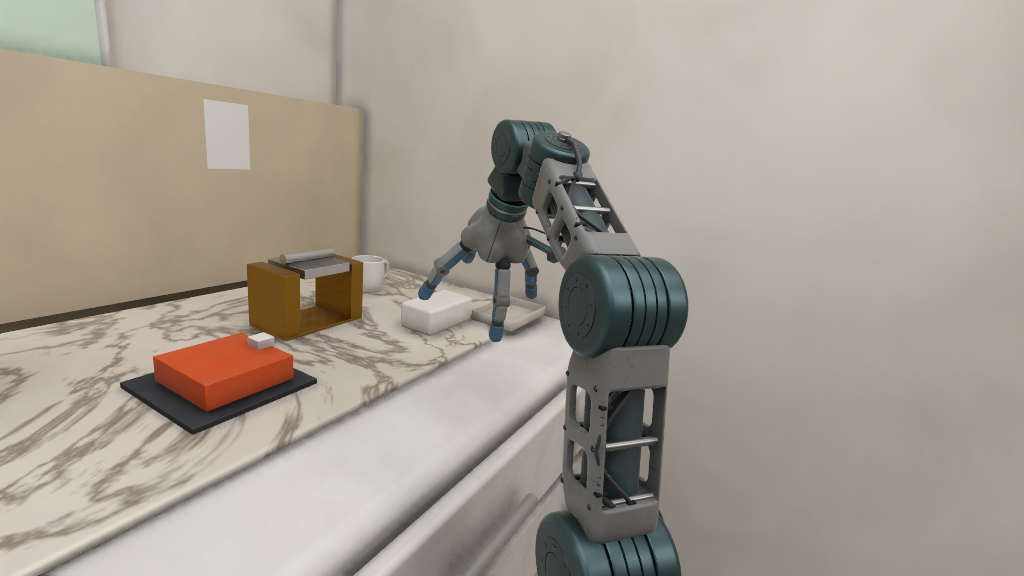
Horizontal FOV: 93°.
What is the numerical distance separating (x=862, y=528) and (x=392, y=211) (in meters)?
1.465

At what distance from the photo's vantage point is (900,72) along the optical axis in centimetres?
88.2

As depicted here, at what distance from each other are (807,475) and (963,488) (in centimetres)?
26.2

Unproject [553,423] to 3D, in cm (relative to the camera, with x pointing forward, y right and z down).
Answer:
(91.3, 7.8, 25.5)

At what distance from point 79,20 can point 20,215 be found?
40.4cm

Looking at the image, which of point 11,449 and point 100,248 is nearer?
point 11,449

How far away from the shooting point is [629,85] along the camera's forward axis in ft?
3.681

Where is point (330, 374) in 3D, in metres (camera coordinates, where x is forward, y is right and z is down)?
(0.856, -0.320, 0.153)

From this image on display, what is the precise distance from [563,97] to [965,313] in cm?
93.4

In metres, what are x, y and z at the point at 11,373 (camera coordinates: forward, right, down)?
(0.749, -0.772, 0.132)

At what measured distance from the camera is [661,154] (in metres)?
1.115

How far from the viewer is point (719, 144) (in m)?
1.051

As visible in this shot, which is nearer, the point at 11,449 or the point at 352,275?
the point at 11,449

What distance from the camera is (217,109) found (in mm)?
1160

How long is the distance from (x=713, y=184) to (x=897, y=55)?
1.221ft

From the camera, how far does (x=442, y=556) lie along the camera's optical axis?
0.643 meters

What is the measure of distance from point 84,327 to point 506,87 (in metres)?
1.064

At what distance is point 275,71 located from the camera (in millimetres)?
1394

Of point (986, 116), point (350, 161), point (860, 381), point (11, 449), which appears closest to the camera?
point (11, 449)

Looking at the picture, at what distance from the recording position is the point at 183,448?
62.5cm

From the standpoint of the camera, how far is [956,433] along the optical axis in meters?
0.938

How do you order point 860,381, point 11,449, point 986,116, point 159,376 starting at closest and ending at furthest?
1. point 11,449
2. point 159,376
3. point 986,116
4. point 860,381

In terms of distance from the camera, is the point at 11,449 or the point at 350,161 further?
the point at 350,161
